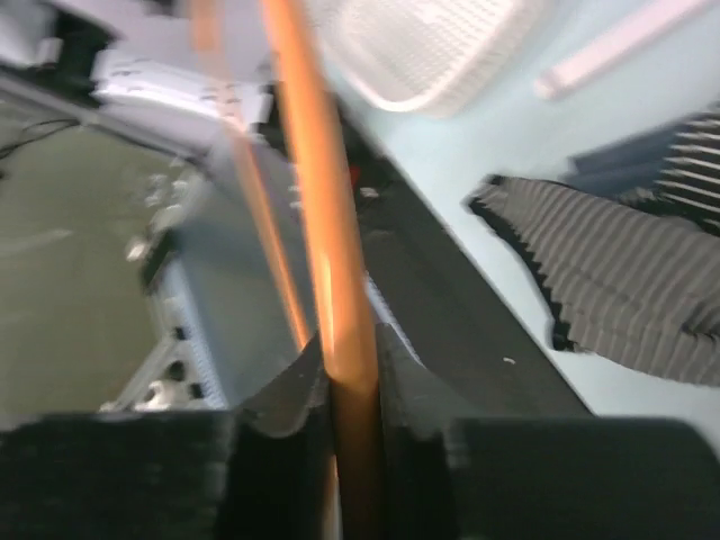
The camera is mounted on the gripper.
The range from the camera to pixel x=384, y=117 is 23.6 inches.
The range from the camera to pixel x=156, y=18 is 26.2 inches.
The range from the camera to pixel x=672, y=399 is 14.0 inches.
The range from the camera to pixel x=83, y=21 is 19.0 inches.
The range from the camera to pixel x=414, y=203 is 21.4 inches.
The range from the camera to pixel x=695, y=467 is 1.2 inches.
